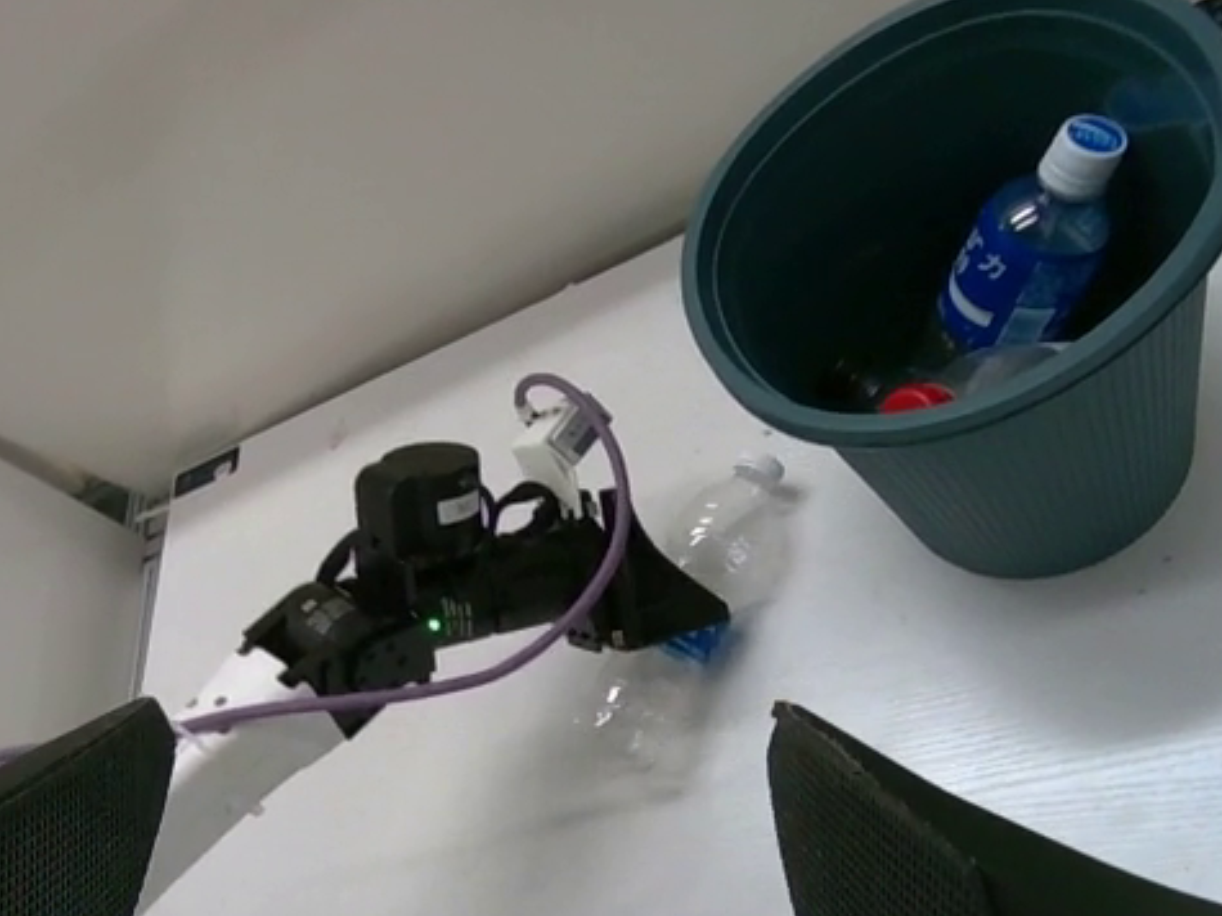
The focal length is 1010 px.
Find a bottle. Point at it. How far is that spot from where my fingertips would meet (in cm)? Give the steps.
Where the fingertips would meet: pixel (467, 717), depth ≈ 14.9 cm
Bottle: pixel (1020, 274), depth ≈ 49.4 cm
Ahead = object depth - fingertip depth = 49.4 - 14.9 = 34.5 cm
Right of the fingertips ≈ 25.9 cm
Down from the fingertips ≈ -18.0 cm
Straight-line distance = sqrt(ahead^2 + right^2 + down^2) = sqrt(34.5^2 + 25.9^2 + (-18.0)^2) = 46.7 cm
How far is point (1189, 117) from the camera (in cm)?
40.5
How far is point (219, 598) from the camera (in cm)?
105.0
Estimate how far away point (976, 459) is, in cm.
42.5
